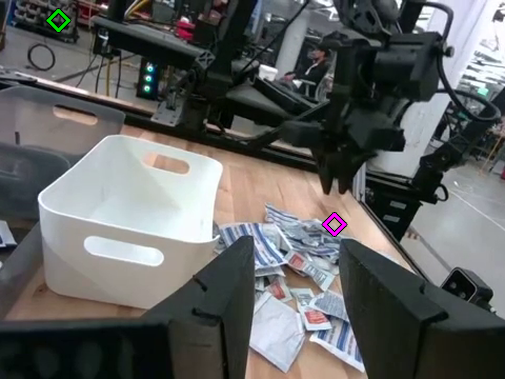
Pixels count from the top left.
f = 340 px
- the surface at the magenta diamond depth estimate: 59.5 centimetres
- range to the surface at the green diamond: 423.3 centimetres
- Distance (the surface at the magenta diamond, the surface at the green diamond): 488.2 centimetres
